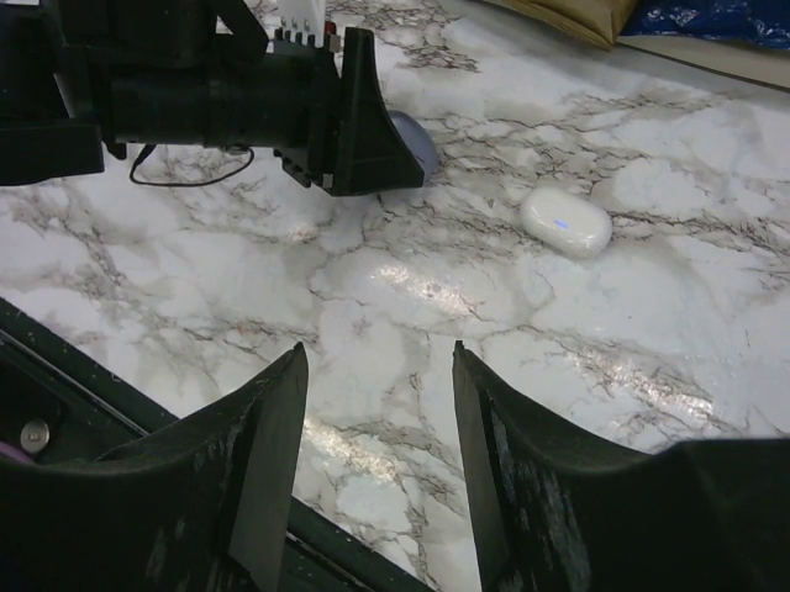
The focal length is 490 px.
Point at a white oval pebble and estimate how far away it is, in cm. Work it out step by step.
Location: (556, 216)
Opposite edges: (524, 200), (607, 244)
Apparent size = sqrt((607 - 524)**2 + (244 - 200)**2) = 94 px
True size ~ 6.6 cm
Depth = focal length * true size / apparent size = 490 * 6.6 / 94 = 34.4 cm
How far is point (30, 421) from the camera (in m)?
0.43
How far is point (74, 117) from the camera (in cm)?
22.6
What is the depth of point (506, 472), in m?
0.08
